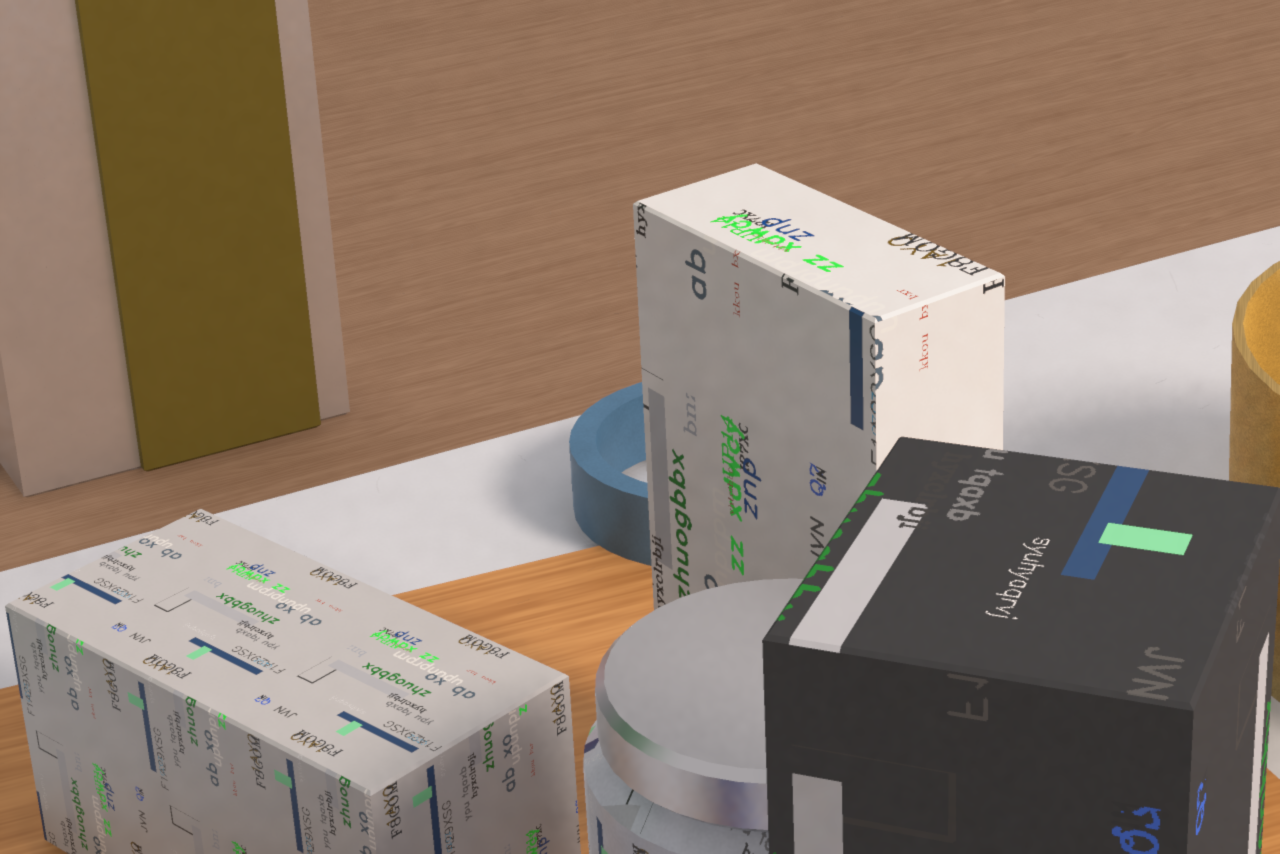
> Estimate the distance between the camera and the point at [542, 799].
698 millimeters
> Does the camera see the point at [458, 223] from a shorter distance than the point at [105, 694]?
nope
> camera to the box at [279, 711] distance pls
682 millimeters
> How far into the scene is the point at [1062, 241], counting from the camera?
3272 millimeters
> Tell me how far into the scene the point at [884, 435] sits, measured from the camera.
639 millimeters
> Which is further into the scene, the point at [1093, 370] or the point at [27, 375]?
the point at [27, 375]
